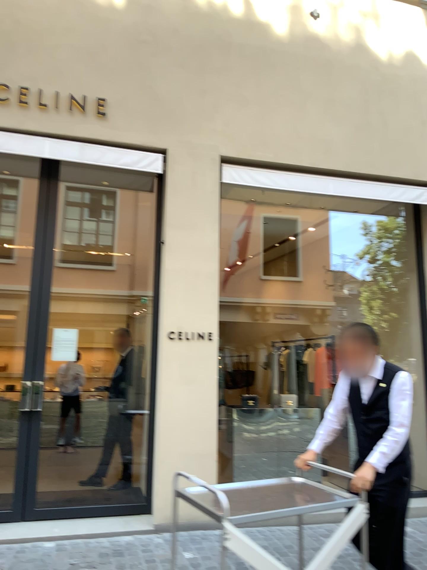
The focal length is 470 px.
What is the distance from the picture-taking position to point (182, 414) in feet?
14.2

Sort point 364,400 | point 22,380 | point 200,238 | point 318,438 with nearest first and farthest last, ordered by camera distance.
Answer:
point 364,400, point 318,438, point 22,380, point 200,238

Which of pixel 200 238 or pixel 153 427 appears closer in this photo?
pixel 153 427

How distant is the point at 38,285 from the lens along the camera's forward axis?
4395mm

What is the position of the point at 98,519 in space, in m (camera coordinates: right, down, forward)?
(-1.02, 2.05, 4.13)

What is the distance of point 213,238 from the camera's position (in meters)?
4.68

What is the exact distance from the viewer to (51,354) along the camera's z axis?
4.42 metres

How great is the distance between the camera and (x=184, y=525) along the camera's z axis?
13.4 ft

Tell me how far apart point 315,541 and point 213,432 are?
1222 mm

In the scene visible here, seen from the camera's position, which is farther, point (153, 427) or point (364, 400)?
point (153, 427)

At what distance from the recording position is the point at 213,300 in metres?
4.58

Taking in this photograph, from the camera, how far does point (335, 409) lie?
2922 millimetres

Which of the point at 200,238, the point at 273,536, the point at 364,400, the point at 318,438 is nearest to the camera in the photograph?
the point at 364,400

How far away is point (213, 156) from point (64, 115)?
4.96 feet

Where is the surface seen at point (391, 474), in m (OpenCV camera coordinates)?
(0.94, 1.01, 2.51)

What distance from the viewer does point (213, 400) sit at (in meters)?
4.43

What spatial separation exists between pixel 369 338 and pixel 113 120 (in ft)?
11.1

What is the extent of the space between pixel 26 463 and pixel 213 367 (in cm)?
183

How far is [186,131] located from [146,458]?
3.23 metres

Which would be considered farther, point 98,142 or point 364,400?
point 98,142

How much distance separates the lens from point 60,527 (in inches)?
157

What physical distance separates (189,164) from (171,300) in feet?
4.57

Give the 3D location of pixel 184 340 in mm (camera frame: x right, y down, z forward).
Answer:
(-279, 535, 4430)
